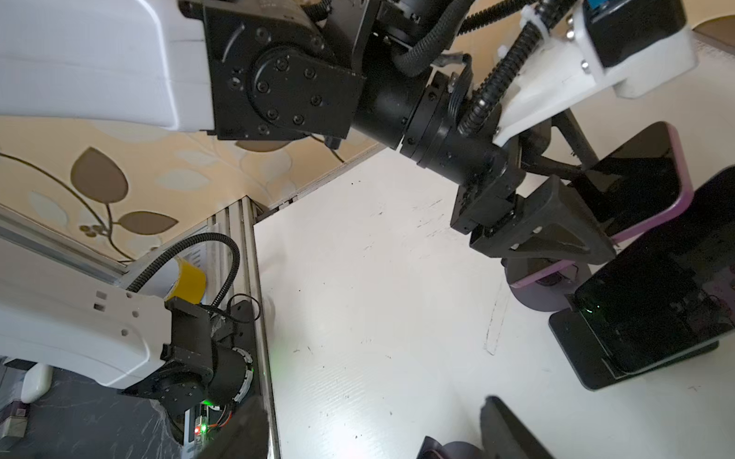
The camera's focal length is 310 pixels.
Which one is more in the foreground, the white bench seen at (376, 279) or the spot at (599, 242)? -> the spot at (599, 242)
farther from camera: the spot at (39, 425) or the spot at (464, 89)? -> the spot at (39, 425)
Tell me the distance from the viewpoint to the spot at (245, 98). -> 16 cm
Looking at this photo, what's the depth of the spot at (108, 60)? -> 14 cm
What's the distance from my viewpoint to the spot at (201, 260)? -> 55 cm
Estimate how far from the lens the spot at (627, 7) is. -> 14 cm
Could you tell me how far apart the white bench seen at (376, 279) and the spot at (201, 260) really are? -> 33 cm
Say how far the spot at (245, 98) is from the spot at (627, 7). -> 18 cm
